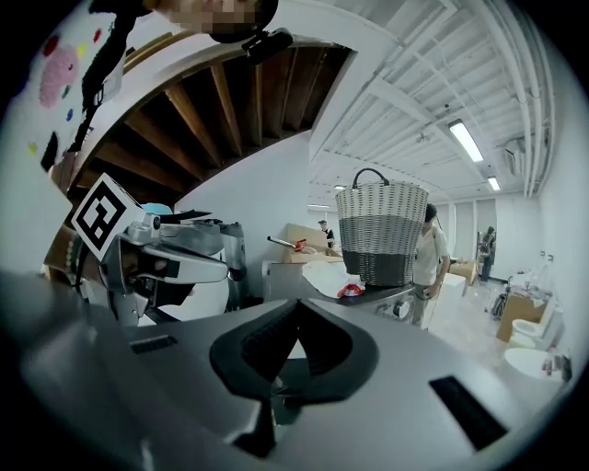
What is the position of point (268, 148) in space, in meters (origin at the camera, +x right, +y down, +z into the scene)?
(-0.386, -1.117, 1.654)

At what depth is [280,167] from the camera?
1736 millimetres

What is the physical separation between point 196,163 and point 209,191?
391mm

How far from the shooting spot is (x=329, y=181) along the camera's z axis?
4212mm

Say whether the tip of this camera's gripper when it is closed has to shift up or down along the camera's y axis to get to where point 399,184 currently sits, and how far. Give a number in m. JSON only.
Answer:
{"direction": "up", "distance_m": 0.229}

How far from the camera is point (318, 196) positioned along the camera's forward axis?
207.06 inches

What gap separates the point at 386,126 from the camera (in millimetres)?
1543

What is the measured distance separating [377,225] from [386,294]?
0.843 ft

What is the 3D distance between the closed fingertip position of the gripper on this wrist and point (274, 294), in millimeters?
370

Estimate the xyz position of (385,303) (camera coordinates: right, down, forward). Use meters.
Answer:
(0.298, 0.240, 0.395)

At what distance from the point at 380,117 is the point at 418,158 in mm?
1556

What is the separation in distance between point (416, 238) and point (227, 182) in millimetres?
1874

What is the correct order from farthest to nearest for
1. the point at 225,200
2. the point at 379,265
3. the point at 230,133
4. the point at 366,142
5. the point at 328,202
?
the point at 328,202 → the point at 366,142 → the point at 225,200 → the point at 230,133 → the point at 379,265

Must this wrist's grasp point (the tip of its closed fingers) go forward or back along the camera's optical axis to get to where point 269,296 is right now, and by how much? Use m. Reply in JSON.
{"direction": "forward", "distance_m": 0.313}

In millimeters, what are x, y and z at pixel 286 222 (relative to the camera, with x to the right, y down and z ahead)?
(-143, -141, 1844)

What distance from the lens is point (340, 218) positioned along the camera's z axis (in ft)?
2.115

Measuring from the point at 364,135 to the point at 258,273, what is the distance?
2.706 m

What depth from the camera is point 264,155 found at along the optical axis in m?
1.653

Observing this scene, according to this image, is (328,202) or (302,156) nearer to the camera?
(302,156)

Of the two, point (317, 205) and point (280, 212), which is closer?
point (280, 212)

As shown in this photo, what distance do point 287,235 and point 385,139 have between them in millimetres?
2275

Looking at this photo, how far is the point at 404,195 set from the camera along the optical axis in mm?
428

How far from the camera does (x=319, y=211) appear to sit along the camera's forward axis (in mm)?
6094

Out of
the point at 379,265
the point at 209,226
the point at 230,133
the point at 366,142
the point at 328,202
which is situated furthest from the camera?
the point at 328,202

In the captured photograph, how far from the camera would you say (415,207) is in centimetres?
43.5

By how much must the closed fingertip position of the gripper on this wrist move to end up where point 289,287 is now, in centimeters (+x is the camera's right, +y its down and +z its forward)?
(-2.3, 15.5, 39.6)
